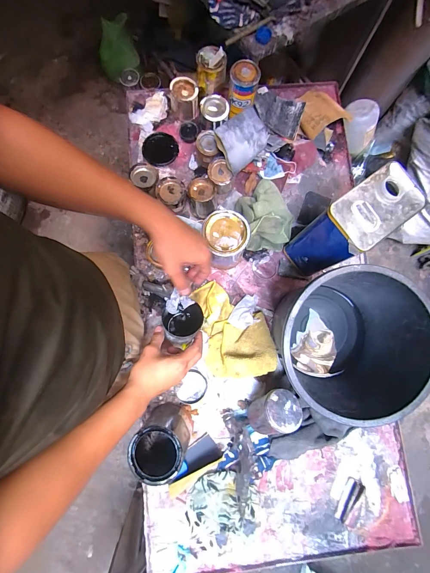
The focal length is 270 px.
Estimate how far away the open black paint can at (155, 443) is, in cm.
56.2
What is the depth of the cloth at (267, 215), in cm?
68.6
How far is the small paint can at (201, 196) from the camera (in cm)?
68.4
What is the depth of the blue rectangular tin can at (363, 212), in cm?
59.2
